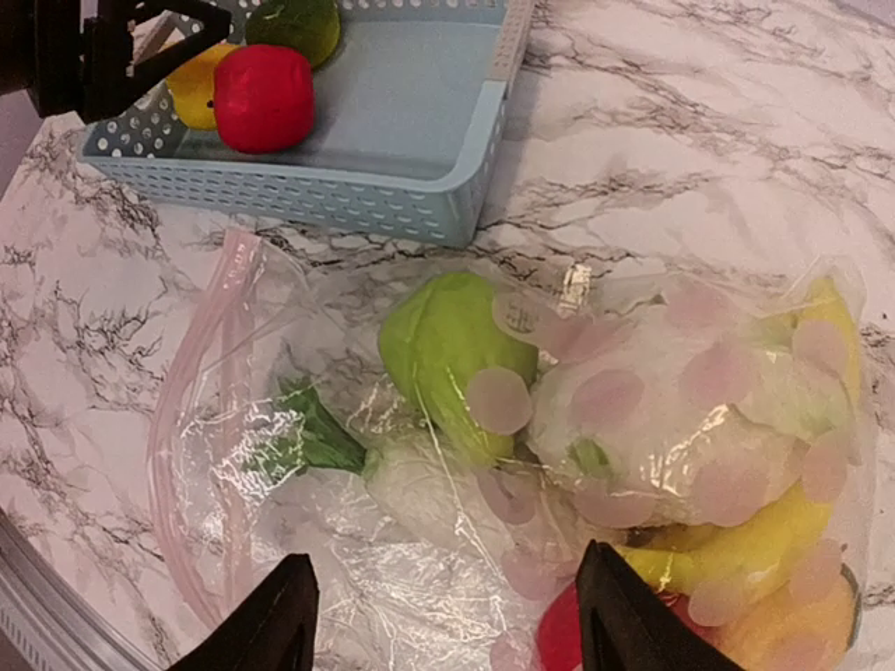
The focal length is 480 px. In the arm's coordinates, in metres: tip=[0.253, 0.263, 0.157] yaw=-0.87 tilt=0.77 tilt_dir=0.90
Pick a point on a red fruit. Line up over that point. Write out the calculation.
Red fruit: pixel (262, 83)
Spot straight below the gripper: (486, 526)
Offset right in the picture ≈ -0.123 m
Offset up in the picture ≈ 0.243 m
Picture right, in the arm's axes = (cos(yaw), sin(yaw)) = (cos(-0.87), sin(-0.87)) = (0.645, -0.764)
Picture up, in the arm's axes = (-sin(yaw), cos(yaw)) = (0.764, 0.645)
Move = offset right × picture right + offset up × picture up = -0.123 × (0.645, -0.764) + 0.243 × (0.764, 0.645) = (0.106, 0.251) m
Target = tip + move = (0.253, 0.263) + (0.106, 0.251) = (0.359, 0.514) m
Distance to move = √(0.106² + 0.251²) = 0.272 m
Lined up before moving (within 0.02 m)? 0.272 ≥ 0.02, so no
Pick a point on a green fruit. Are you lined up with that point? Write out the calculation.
Green fruit: pixel (439, 338)
Spot straight below the gripper: (486, 526)
Offset right in the picture ≈ -0.015 m
Offset up in the picture ≈ 0.073 m
Picture right, in the arm's axes = (cos(yaw), sin(yaw)) = (cos(-0.87), sin(-0.87)) = (0.645, -0.764)
Picture up, in the arm's axes = (-sin(yaw), cos(yaw)) = (0.764, 0.645)
Move = offset right × picture right + offset up × picture up = -0.015 × (0.645, -0.764) + 0.073 × (0.764, 0.645) = (0.046, 0.059) m
Target = tip + move = (0.253, 0.263) + (0.046, 0.059) = (0.299, 0.322) m
Distance to move = √(0.046² + 0.059²) = 0.075 m
Lined up (within 0.02 m)? 0.075 ≥ 0.02, so no
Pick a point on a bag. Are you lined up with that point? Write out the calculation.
Bag: pixel (434, 425)
Spot straight below the gripper: (486, 526)
Offset right in the picture ≈ -0.020 m
Offset up in the picture ≈ 0.041 m
Picture right, in the arm's axes = (cos(yaw), sin(yaw)) = (cos(-0.87), sin(-0.87)) = (0.645, -0.764)
Picture up, in the arm's axes = (-sin(yaw), cos(yaw)) = (0.764, 0.645)
Move = offset right × picture right + offset up × picture up = -0.020 × (0.645, -0.764) + 0.041 × (0.764, 0.645) = (0.018, 0.042) m
Target = tip + move = (0.253, 0.263) + (0.018, 0.042) = (0.271, 0.305) m
Distance to move = √(0.018² + 0.042²) = 0.046 m
Lined up (within 0.02 m)? 0.046 ≥ 0.02, so no
